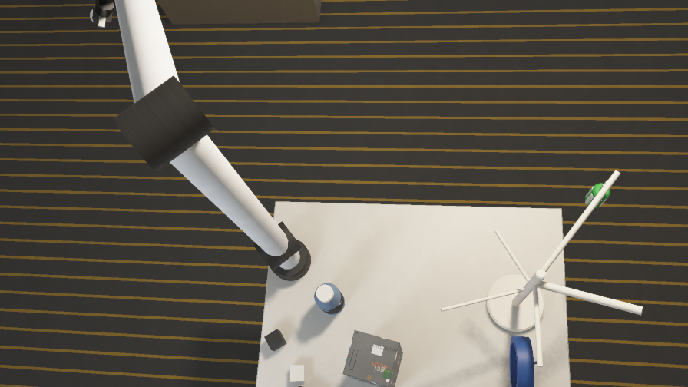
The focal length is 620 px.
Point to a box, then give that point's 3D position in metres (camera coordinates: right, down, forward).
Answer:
(373, 359), at (0.046, 0.258, 0.964)

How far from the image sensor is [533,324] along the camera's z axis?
1132 millimetres

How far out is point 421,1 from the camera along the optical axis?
7.152 ft

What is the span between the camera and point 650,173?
1886mm

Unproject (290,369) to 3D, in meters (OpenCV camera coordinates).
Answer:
(-0.099, 0.326, 1.152)

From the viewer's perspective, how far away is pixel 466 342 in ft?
3.77

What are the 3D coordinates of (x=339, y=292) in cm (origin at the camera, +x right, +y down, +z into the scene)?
(-0.8, 18.1, 113.2)

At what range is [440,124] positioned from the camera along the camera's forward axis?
2.02 m

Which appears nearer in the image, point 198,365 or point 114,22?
point 198,365

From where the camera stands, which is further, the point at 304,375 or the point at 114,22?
the point at 114,22

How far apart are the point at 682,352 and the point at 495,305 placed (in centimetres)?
89.1

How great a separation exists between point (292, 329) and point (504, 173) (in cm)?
100.8

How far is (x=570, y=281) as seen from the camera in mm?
1811

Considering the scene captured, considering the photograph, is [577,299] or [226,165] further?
[577,299]

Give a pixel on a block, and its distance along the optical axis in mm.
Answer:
(298, 373), 1148 mm

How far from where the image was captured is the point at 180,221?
6.615 feet

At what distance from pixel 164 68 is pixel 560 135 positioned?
160.2 cm

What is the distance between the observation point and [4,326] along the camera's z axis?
6.463ft

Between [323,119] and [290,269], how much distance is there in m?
0.96
